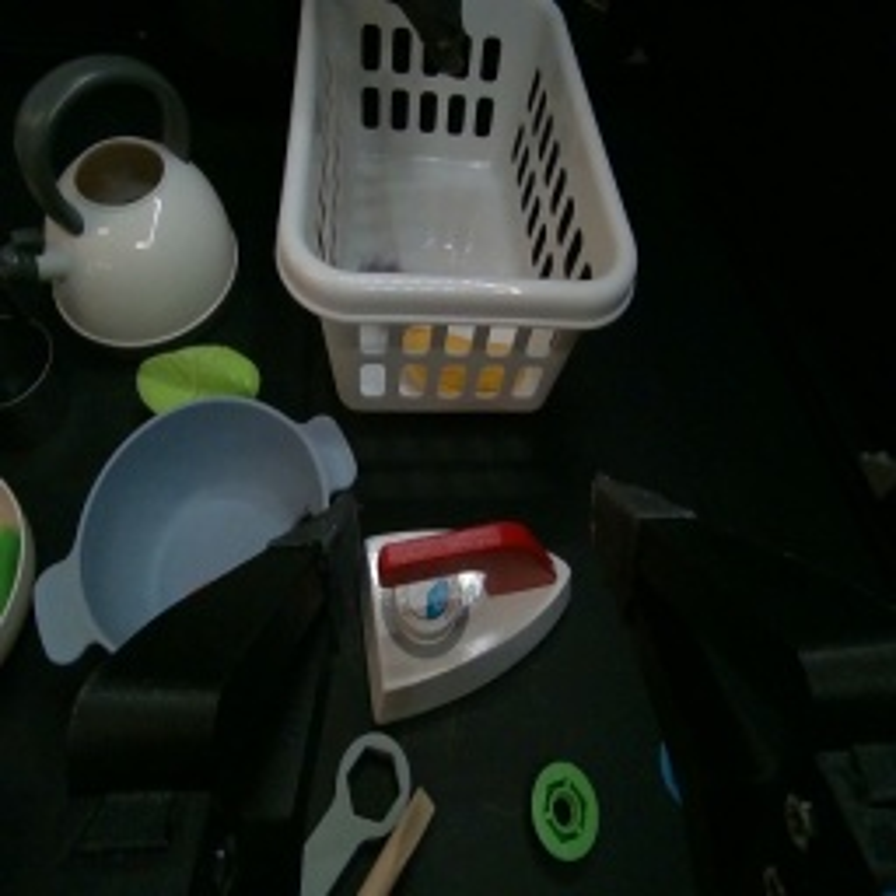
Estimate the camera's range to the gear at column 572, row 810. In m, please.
0.267 m.
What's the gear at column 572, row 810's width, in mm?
33 mm.
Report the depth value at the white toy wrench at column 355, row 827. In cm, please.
25.0 cm.
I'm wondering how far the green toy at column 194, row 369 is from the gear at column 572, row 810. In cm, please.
28.3 cm.
